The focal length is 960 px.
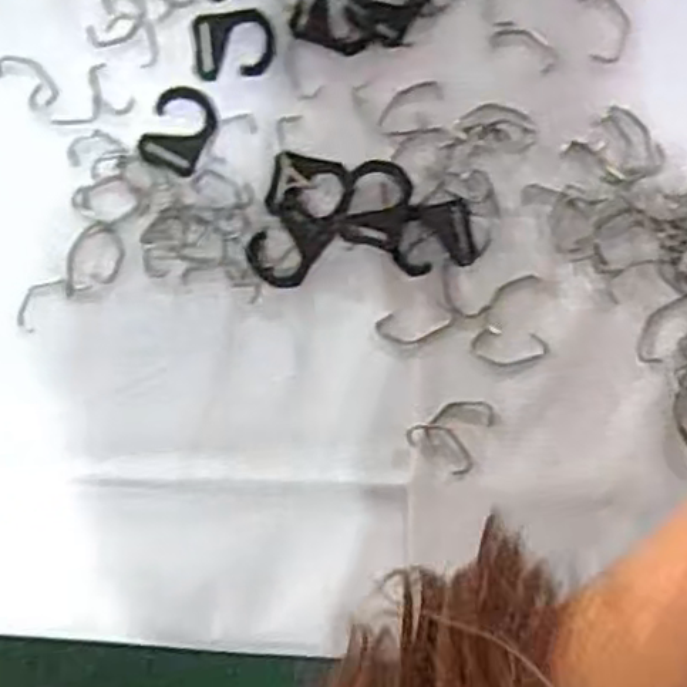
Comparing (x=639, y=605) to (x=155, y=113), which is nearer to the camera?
(x=639, y=605)

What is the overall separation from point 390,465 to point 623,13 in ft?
0.843

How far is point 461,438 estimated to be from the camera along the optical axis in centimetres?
49.2

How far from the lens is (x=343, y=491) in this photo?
1.649 feet

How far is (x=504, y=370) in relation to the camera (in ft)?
1.590

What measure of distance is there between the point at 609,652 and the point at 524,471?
0.623 feet

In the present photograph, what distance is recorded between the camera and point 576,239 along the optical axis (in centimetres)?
47.3

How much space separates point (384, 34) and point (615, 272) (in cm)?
16.7

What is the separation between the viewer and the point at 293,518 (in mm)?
507

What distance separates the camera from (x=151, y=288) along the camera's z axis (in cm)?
51.5

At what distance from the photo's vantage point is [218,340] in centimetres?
50.9

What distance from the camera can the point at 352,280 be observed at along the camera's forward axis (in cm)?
49.4

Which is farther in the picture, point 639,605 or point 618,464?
point 618,464

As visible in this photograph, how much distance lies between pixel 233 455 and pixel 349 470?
0.062m

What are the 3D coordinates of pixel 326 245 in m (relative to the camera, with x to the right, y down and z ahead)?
(-0.009, -0.051, 0.495)

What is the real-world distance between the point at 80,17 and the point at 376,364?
24.2 cm

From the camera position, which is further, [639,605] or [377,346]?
[377,346]

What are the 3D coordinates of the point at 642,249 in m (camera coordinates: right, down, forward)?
(0.148, -0.046, 0.466)

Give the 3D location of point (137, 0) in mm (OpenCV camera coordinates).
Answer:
(-109, -181, 503)

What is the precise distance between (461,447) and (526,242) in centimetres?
11.0

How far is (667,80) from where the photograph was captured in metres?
0.462

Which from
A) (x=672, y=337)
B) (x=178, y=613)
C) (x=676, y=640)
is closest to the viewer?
(x=676, y=640)

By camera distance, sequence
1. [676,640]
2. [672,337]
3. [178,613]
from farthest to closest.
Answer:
[178,613] > [672,337] > [676,640]
